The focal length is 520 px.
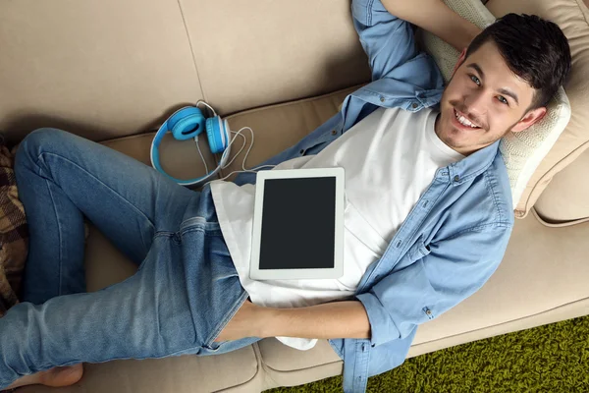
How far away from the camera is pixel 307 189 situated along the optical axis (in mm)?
1189

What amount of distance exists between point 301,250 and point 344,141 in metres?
0.35

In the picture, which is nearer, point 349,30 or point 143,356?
point 143,356

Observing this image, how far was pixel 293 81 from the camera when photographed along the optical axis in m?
1.55

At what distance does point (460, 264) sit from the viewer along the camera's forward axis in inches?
46.6

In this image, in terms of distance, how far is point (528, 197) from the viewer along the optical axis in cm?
135

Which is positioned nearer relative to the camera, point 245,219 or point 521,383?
point 245,219

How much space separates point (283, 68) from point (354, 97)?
0.25m

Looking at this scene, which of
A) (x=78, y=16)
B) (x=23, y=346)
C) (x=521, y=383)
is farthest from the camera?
(x=521, y=383)

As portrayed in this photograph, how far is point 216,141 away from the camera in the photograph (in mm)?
1477

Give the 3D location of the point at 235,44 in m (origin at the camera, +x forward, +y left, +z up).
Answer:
(1.44, 0.16, 0.42)

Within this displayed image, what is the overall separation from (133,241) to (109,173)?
0.18 meters

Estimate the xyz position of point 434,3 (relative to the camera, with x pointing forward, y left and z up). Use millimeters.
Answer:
(1336, -359, 495)

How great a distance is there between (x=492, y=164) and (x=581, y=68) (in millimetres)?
283

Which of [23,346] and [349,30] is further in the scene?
[349,30]

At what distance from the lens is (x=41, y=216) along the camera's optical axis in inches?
51.9

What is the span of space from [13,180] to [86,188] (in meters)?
0.21

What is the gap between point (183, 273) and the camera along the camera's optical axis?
121cm

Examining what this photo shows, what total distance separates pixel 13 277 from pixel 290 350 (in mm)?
711

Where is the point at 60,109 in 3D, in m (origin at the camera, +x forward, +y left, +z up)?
(1.46, 0.66, 0.24)

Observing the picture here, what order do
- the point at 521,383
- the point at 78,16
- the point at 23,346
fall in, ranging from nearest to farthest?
the point at 23,346 → the point at 78,16 → the point at 521,383

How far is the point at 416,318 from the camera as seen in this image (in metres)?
1.22

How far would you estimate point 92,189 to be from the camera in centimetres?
133
